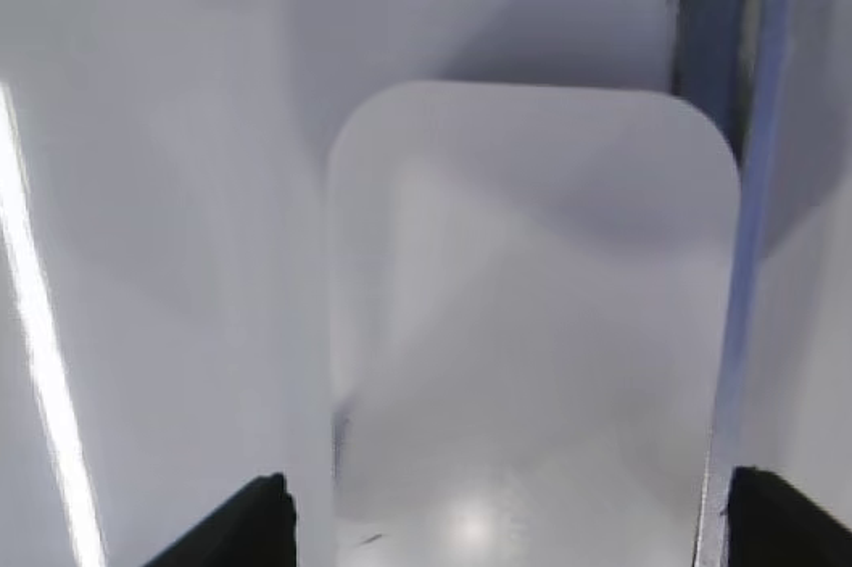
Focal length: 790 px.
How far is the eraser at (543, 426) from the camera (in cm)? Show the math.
Physical size: about 6.1 cm
Opposite edges: (336, 416), (709, 435)
Size in pixels = sqrt((709 - 336)^2 + (435 - 416)^2) = 373 px
Depth = focal length * physical size / size in pixels = 790 * 6.1 / 373 = 12.9 cm
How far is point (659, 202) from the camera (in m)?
0.12
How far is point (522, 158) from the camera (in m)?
0.12
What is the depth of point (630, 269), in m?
0.12
